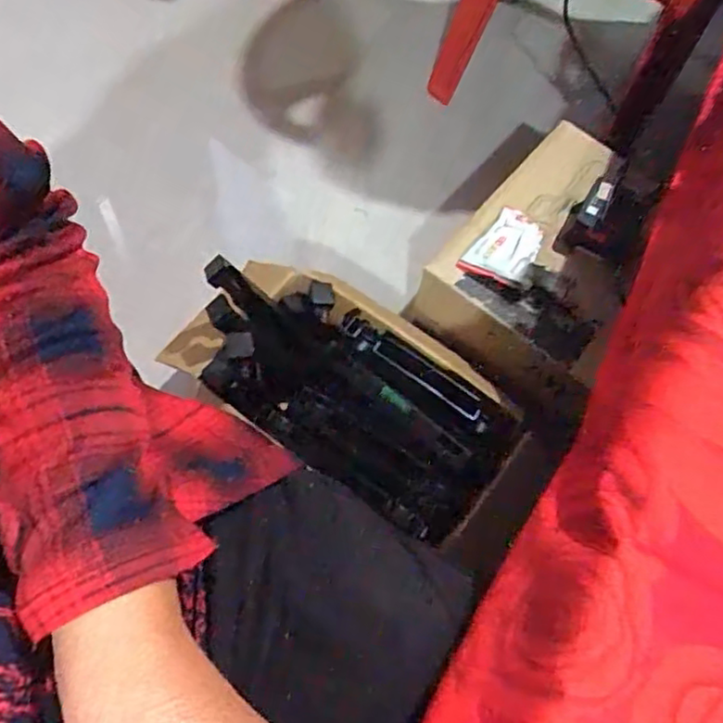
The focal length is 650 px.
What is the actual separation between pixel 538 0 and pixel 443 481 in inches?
50.95

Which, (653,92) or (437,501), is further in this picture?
(653,92)

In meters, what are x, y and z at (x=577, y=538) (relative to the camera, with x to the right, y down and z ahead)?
(0.114, 0.093, 0.345)

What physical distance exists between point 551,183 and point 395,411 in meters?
0.397

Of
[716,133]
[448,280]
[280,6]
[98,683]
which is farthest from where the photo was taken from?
[280,6]

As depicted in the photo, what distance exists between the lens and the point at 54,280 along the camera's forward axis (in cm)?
26.7

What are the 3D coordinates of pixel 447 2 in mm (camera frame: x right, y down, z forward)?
(186, -781, 1424)

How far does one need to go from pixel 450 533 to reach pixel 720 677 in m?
0.363

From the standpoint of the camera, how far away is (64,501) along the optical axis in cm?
22.7

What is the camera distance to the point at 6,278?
25.6cm

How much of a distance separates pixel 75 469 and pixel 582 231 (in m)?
0.723

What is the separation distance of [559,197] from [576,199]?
22 mm

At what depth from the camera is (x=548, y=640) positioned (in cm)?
30.2

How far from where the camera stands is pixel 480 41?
1417 mm

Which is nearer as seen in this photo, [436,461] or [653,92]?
[436,461]

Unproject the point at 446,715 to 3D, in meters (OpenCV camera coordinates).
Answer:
(0.040, 0.169, 0.312)

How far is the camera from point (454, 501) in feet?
2.157

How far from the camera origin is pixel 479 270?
2.538 ft

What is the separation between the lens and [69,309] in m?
0.268

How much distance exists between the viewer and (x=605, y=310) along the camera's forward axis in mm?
743

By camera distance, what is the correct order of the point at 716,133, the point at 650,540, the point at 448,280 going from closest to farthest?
the point at 650,540, the point at 716,133, the point at 448,280

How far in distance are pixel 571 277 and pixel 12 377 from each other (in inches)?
25.97

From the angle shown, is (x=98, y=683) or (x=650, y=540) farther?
(x=650, y=540)
